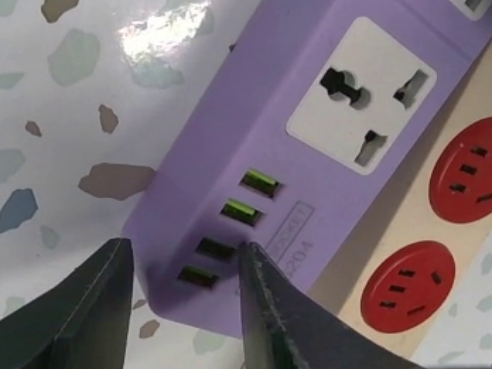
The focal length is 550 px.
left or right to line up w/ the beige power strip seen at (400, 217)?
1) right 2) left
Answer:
1) right
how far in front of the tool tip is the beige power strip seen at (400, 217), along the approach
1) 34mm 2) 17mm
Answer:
2) 17mm
